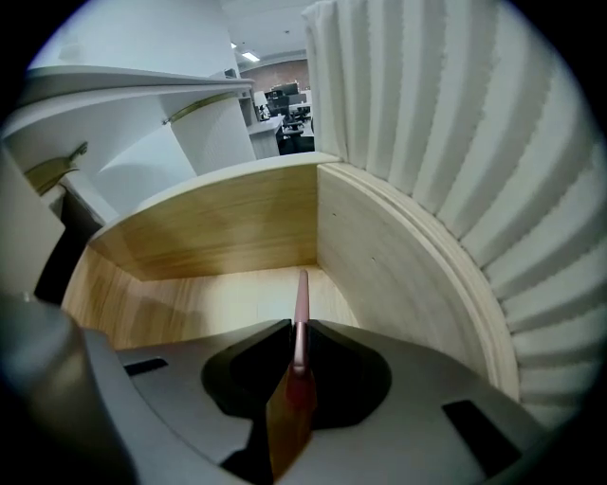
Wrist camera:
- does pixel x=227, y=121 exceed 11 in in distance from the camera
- Yes
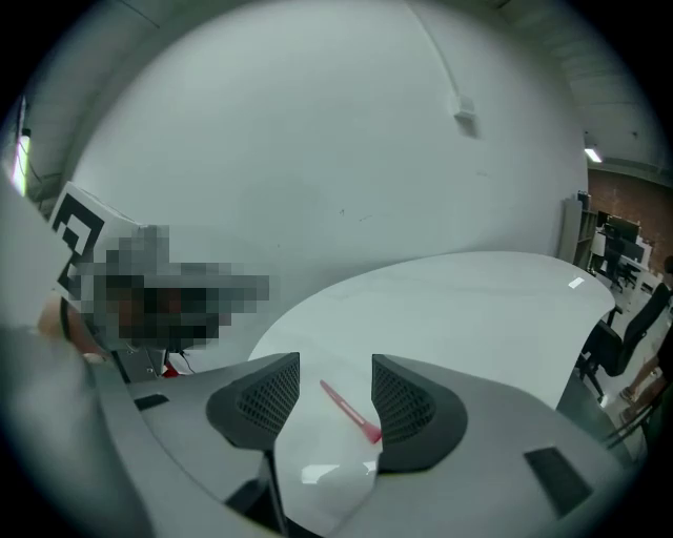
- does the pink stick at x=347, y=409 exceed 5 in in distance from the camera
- Yes
